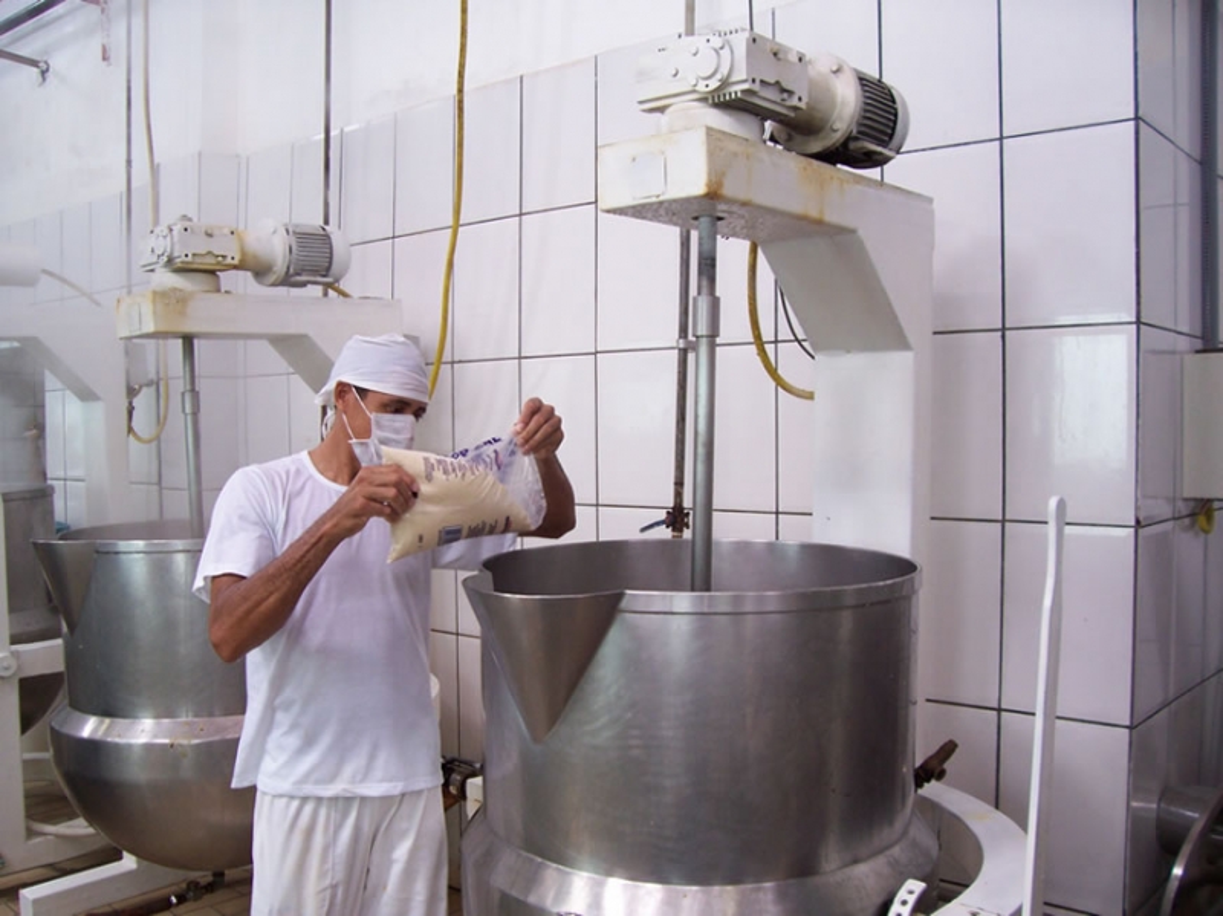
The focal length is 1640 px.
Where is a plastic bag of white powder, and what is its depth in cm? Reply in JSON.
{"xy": [467, 496], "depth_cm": 291.7}
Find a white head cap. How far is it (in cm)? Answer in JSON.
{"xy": [379, 369], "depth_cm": 319.7}
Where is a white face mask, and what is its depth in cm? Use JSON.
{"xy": [381, 435], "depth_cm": 321.8}
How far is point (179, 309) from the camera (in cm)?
378.9
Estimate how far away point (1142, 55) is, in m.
3.148
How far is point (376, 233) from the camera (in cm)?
459.3
